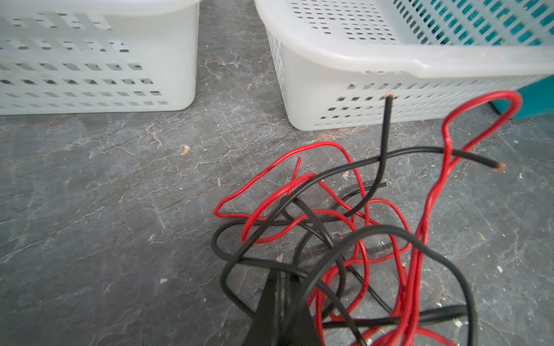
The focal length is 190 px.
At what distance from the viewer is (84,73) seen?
112 millimetres

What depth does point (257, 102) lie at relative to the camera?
0.635 feet

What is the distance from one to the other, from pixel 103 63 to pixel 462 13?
337mm

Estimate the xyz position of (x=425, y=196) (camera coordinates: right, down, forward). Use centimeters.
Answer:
(13.5, 2.5, 18.0)

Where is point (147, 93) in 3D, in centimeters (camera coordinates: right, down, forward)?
(-9.5, -5.0, 14.0)

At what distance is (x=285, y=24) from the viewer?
0.08m

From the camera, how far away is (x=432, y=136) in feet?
0.69

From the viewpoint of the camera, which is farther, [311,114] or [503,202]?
[503,202]

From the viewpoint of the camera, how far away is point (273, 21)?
0.258 feet

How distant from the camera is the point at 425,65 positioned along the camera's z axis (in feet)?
0.26

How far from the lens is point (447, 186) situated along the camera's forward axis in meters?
0.19

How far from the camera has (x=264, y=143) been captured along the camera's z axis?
176 mm

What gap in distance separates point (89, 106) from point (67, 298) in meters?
0.12

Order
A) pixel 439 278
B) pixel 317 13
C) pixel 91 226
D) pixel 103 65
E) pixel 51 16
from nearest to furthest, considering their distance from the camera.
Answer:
pixel 51 16 → pixel 103 65 → pixel 91 226 → pixel 439 278 → pixel 317 13

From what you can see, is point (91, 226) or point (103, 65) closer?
point (103, 65)

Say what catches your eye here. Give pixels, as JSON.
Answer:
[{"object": "black cable", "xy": [387, 128]}, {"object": "red cable", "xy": [446, 150]}]

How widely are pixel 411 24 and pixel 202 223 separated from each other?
34.5 centimetres

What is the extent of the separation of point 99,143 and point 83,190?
0.120 ft
